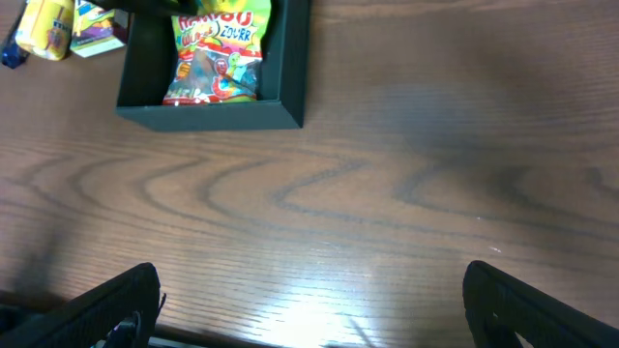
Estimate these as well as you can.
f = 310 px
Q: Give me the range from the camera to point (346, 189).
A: 34 cm
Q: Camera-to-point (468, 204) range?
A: 31 cm
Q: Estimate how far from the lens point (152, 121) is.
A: 37 cm
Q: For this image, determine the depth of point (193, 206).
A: 38 cm
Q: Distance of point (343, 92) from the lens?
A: 37 cm
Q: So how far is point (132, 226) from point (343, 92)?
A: 31 cm
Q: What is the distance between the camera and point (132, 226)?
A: 40 cm
